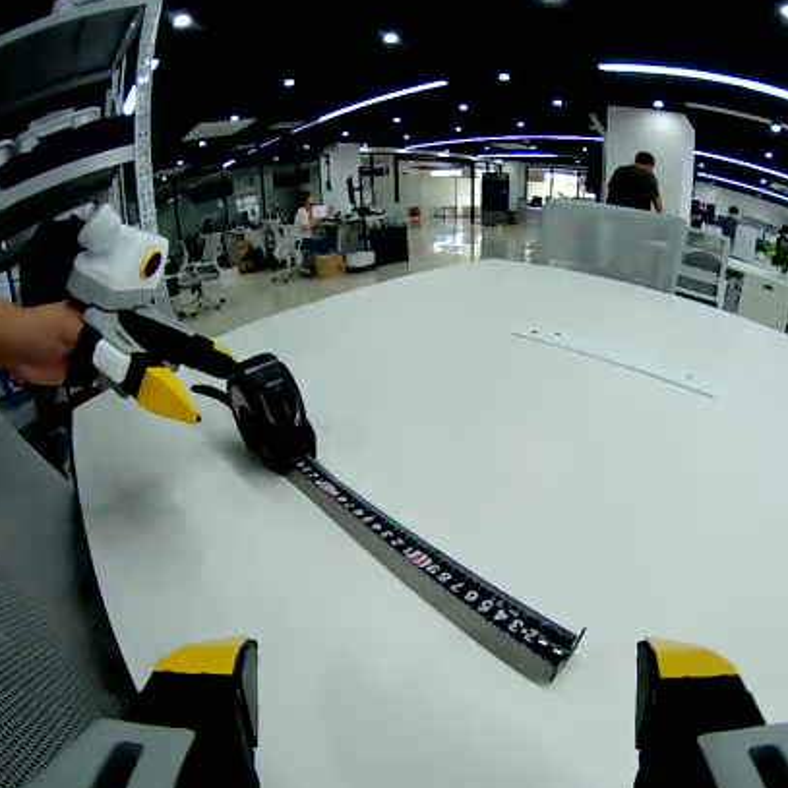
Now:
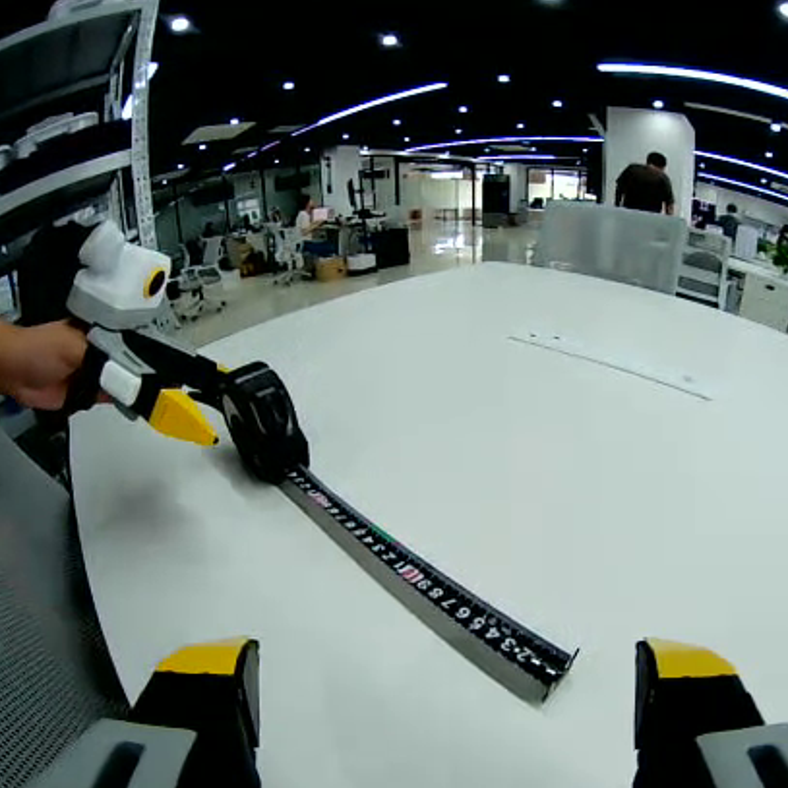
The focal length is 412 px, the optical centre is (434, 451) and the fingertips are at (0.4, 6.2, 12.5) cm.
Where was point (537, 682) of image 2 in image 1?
[545, 662]
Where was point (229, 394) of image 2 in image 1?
[238, 384]
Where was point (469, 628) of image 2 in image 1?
[477, 610]
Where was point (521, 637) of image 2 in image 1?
[529, 619]
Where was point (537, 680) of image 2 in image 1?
[545, 660]
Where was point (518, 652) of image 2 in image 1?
[526, 633]
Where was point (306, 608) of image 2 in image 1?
[315, 595]
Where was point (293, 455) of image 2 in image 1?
[300, 446]
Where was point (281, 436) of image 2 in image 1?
[289, 427]
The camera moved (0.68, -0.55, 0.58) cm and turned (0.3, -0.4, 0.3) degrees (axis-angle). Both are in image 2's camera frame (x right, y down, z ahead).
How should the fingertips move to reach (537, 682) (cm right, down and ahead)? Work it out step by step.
Match in image 1: (545, 662)
Lens distortion: too large to triangulate
Estimated depth: about 16.5 cm
Right of the camera: about 4.8 cm
Down from the camera: about 10.7 cm
Offset = (right, down, depth) - fingertips = (4.8, 10.7, 16.5) - (0.4, 6.2, 12.5) = (4.4, 4.5, 4.0) cm
Is that point where the fingertips would close? no
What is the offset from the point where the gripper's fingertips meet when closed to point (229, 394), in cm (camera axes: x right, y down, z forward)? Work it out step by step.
Match in image 1: (238, 384)
Lens distortion: too large to triangulate
Estimated depth: about 29.3 cm
Right of the camera: about -16.1 cm
Down from the camera: about -4.5 cm
Offset = (right, down, depth) - fingertips = (-16.1, -4.5, 29.3) - (0.4, 6.2, 12.5) = (-16.5, -10.7, 16.8) cm
Is that point where the fingertips would close? no
